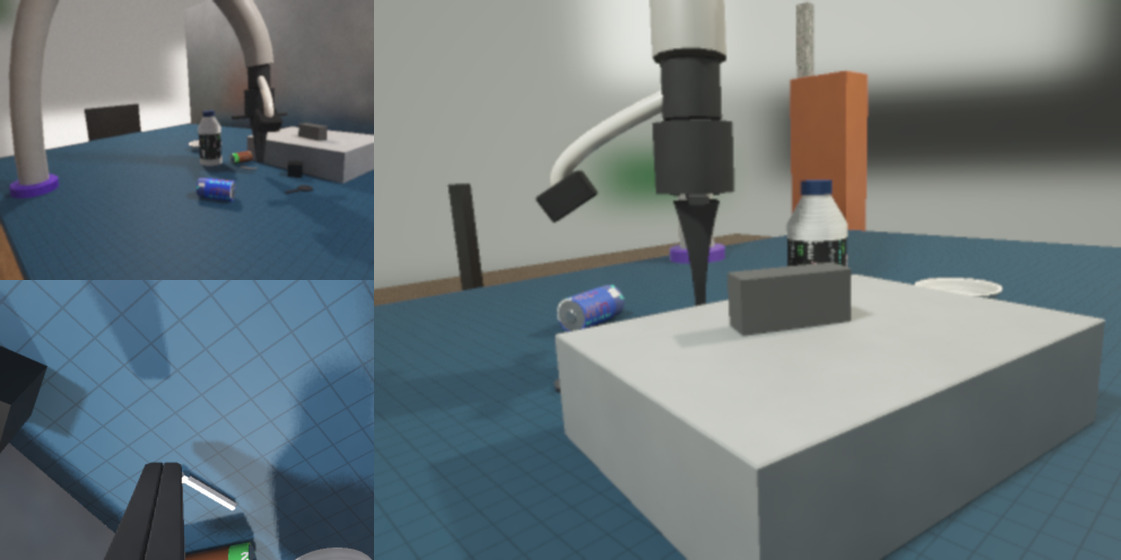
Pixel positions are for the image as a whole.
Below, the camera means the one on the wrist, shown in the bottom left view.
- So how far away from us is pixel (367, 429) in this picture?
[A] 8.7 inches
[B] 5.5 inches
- B
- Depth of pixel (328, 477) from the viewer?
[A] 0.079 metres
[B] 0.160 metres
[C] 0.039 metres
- B
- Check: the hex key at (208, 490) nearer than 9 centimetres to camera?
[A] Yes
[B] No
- B
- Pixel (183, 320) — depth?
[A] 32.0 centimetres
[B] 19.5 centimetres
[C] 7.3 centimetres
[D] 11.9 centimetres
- D
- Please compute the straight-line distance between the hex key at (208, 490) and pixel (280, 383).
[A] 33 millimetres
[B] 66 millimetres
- B
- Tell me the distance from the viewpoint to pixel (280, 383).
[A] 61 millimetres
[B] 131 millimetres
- B
